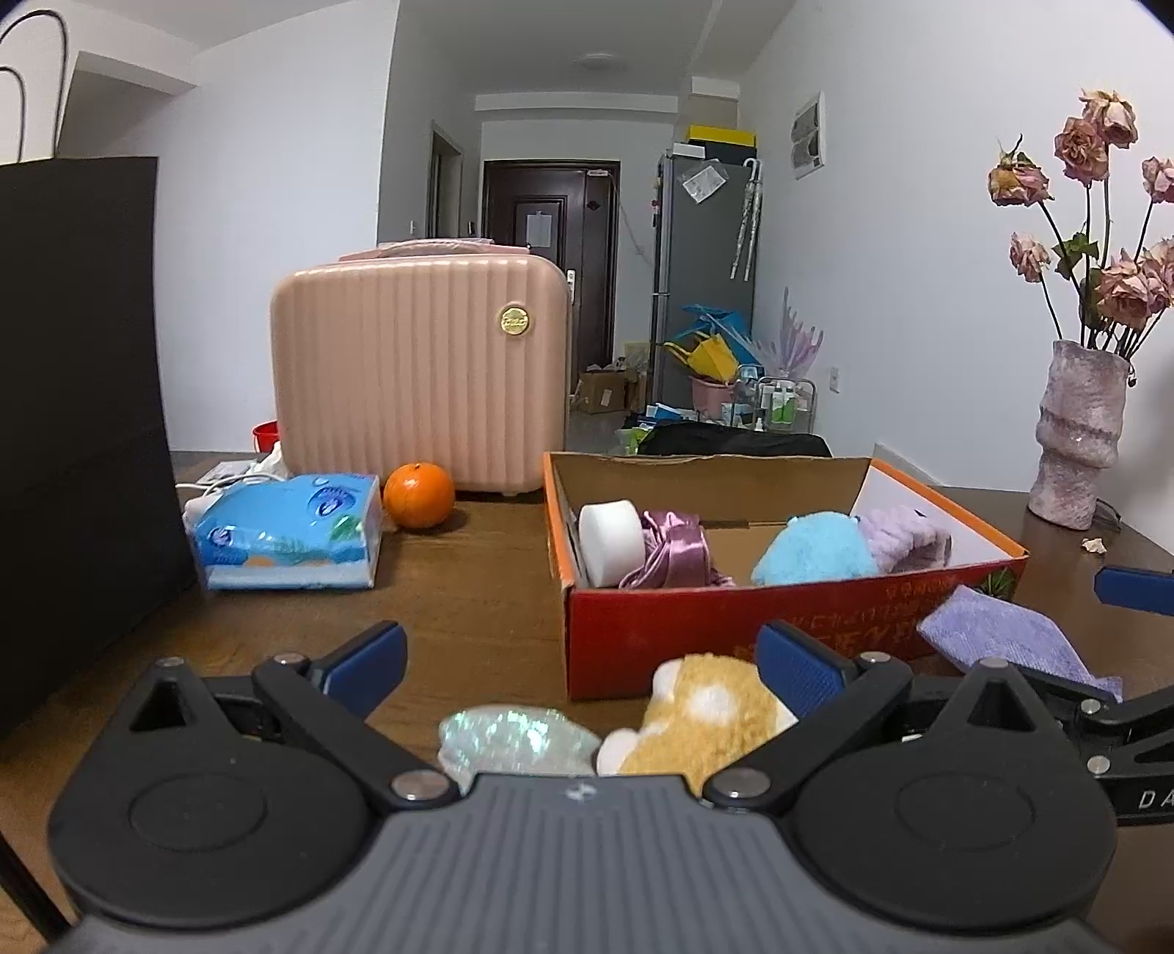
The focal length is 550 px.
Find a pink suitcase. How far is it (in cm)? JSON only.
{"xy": [434, 356], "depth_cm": 48.3}
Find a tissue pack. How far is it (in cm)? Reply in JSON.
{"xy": [307, 531], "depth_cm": 34.9}
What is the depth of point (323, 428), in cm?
50.5
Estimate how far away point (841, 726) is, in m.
0.07
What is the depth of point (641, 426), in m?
2.96
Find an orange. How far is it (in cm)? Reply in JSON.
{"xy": [417, 494], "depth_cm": 45.2}
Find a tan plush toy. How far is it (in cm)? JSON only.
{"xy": [711, 710], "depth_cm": 20.0}
